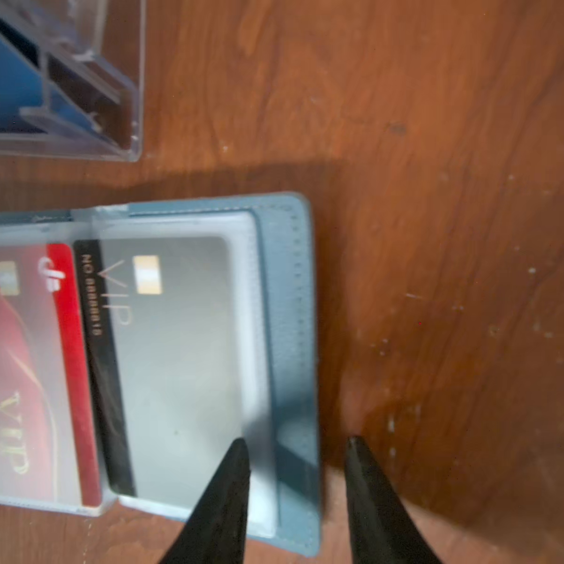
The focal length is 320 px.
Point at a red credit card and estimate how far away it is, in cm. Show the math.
Location: (22, 386)
Edge pixels: (7, 247), (36, 501)
Apparent size = sqrt((36 - 7)^2 + (501 - 247)^2) = 256 px
Physical size: about 8.7 cm
Distance from the camera = focal length * physical size / apparent size = 320 * 8.7 / 256 = 10.9 cm
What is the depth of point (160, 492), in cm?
10.5
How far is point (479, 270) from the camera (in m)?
0.08
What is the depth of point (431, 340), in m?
0.09
